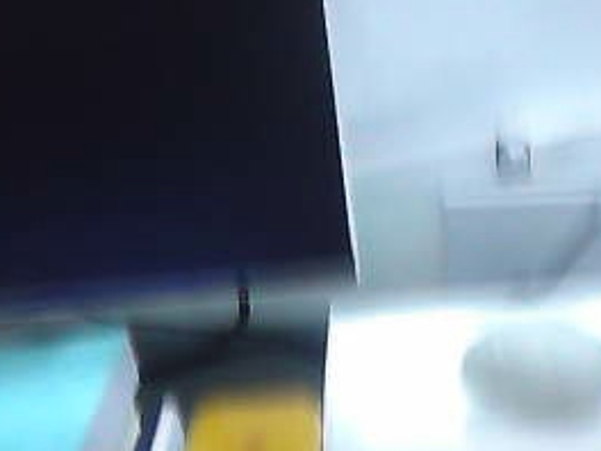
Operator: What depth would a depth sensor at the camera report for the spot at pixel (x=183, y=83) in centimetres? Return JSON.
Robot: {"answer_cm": 45.1}
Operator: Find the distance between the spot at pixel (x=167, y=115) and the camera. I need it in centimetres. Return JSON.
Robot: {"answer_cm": 45.6}
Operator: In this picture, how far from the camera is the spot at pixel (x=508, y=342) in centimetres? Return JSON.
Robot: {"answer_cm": 46.4}
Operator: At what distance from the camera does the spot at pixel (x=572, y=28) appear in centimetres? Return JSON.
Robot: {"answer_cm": 54.2}
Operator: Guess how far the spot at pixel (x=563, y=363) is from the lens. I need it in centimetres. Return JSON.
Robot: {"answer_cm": 44.3}
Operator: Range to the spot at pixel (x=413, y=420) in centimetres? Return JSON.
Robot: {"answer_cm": 47.8}
